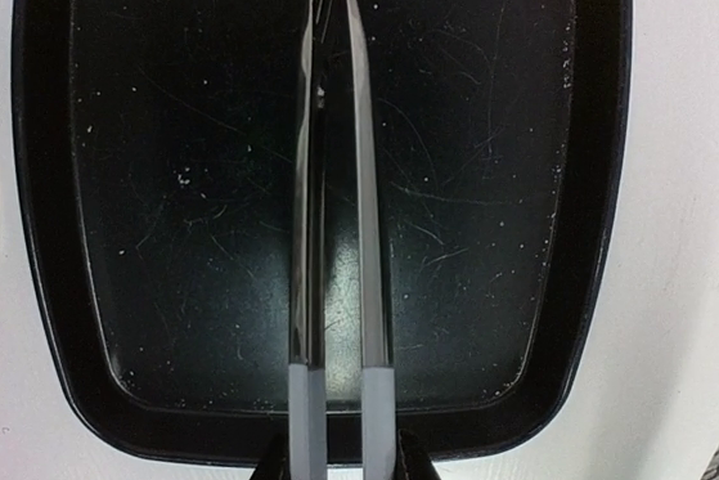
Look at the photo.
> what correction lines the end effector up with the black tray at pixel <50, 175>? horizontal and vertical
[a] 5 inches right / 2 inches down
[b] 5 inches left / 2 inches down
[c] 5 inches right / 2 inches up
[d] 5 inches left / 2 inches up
d
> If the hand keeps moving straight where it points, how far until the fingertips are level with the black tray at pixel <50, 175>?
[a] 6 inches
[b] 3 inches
b
